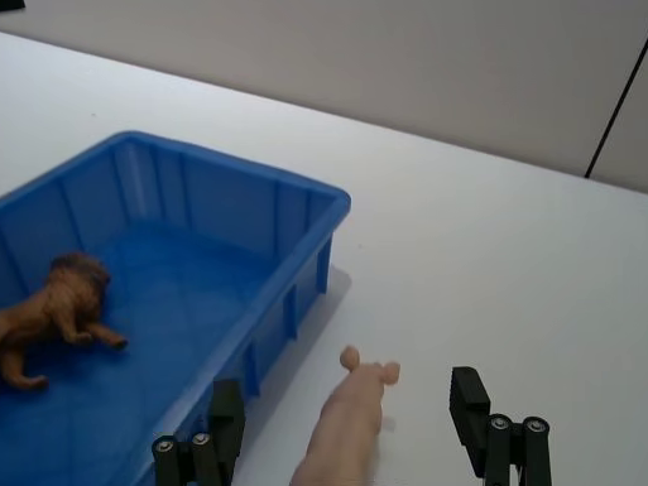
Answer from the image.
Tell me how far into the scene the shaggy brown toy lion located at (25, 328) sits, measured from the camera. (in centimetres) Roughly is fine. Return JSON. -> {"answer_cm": 27}
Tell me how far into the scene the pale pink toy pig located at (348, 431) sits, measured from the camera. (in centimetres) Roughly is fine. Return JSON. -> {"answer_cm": 21}
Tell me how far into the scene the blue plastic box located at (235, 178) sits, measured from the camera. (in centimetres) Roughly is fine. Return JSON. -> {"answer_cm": 34}
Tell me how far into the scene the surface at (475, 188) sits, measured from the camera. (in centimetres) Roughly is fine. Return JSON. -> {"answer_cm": 47}
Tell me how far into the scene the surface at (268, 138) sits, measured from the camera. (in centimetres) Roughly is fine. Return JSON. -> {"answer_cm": 53}
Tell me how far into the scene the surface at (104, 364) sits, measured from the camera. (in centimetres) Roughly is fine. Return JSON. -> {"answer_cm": 29}
